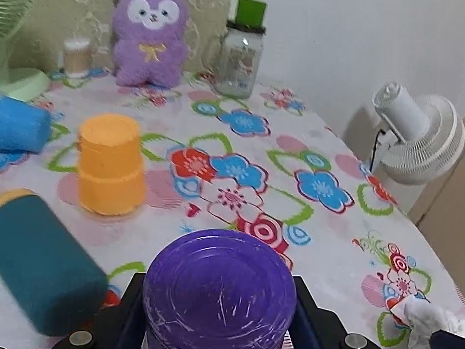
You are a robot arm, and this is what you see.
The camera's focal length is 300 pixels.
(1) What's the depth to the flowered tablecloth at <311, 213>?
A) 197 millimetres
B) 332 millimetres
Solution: B)
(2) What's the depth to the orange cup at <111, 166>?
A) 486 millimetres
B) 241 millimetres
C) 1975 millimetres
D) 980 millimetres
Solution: B)
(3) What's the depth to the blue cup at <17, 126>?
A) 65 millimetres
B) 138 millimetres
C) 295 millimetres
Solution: C)
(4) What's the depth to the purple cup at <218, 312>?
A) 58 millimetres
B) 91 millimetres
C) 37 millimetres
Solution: B)
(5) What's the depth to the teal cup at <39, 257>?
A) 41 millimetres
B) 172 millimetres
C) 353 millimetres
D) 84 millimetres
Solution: B)
